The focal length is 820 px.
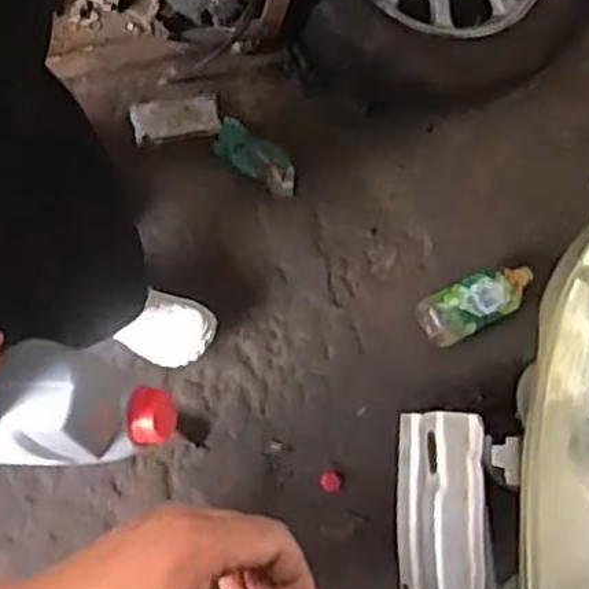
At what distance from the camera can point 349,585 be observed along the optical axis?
1.453m

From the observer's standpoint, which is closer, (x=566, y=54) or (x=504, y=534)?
(x=504, y=534)

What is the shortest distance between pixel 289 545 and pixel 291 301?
44.09 inches

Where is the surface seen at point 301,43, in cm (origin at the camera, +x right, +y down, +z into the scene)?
(1.5, -48.5, 155.4)

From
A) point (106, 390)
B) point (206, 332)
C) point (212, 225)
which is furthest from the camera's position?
point (212, 225)

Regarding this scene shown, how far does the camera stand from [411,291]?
5.144 ft

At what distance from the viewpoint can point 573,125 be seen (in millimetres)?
1714

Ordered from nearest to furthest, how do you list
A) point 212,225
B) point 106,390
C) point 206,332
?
point 106,390 < point 206,332 < point 212,225

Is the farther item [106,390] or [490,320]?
[490,320]

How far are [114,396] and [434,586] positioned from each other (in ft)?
1.032

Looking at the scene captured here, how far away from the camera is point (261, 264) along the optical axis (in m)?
1.562

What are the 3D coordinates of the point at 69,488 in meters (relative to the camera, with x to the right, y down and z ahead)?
(-0.391, 0.333, 1.436)

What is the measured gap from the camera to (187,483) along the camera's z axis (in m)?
1.477

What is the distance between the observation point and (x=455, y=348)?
151.3cm

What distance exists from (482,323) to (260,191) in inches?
18.16

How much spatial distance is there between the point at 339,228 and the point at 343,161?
143 mm

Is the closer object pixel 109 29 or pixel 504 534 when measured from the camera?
pixel 504 534

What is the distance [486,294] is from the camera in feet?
4.941

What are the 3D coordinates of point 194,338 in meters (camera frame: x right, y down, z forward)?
(-0.171, 0.073, 1.401)

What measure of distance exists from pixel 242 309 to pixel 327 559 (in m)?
0.443

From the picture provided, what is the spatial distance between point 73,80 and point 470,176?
0.801m

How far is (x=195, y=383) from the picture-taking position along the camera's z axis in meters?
1.507

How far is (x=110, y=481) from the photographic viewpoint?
145.0 cm
